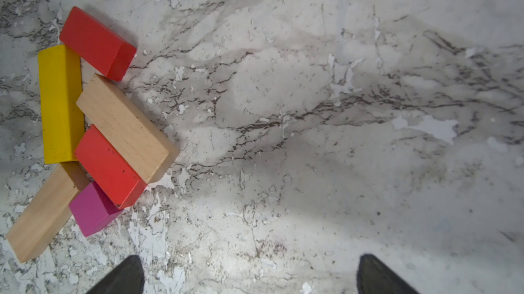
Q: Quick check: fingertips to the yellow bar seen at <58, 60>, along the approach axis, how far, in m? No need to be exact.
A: Roughly 0.13 meters.
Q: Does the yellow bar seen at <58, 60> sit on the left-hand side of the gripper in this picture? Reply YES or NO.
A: YES
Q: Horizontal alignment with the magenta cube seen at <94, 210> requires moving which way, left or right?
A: Should be left.
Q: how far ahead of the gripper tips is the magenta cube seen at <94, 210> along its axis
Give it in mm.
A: 70 millimeters in the pointing direction.
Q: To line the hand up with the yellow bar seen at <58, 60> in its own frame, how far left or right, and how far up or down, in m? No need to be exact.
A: Go 0.16 meters left and 0.06 meters up.
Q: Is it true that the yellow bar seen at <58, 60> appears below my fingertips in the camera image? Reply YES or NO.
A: NO.
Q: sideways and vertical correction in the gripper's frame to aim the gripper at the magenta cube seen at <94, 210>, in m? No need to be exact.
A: You'd move 0.12 meters left and 0.03 meters down.
